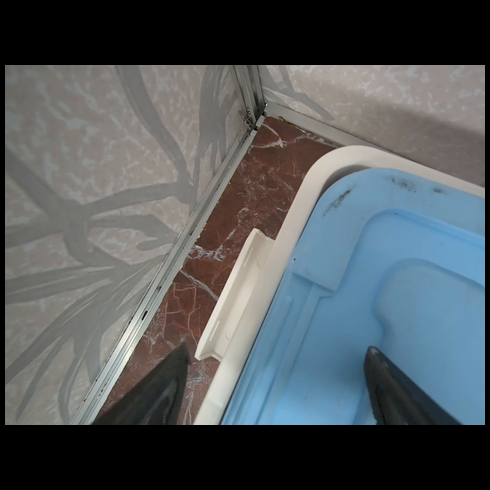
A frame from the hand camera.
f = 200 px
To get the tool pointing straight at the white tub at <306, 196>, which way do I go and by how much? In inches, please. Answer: right 0.9, up 2.2
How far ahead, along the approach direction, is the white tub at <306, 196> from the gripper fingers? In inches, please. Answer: 2.6
